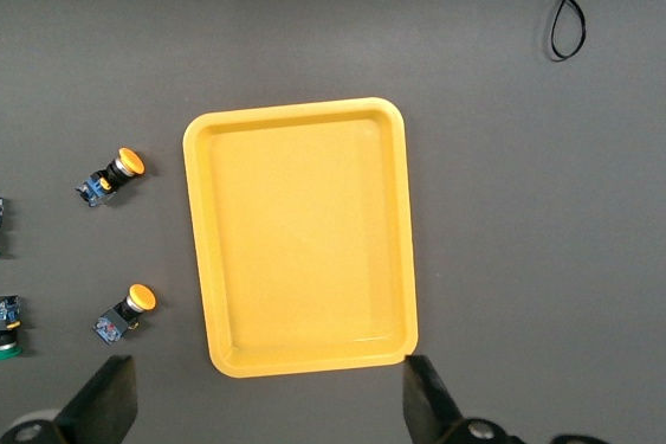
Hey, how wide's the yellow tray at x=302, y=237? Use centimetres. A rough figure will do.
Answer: 27 centimetres.
